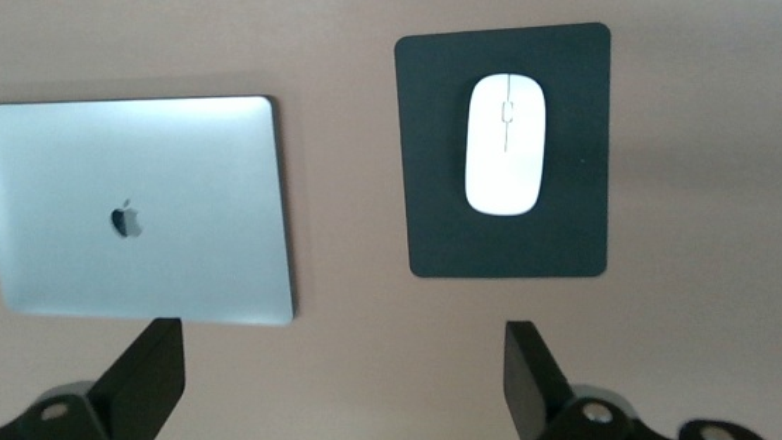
[request] How about the white mouse, does it exceed 0.02 meters across? Format: JSON
[reply] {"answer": true}
[request] If you stretched a string from the white mouse at (506, 117) straight to the laptop at (130, 209), how long would it be? Use m. Roughly is fine. Format: JSON
[reply] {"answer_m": 0.34}
[request] What length does the white mouse have? Use m. Roughly is fine. Format: JSON
[reply] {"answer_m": 0.11}
[request] Which sits further from the lens, the white mouse or the laptop? Format: JSON
[reply] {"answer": "laptop"}
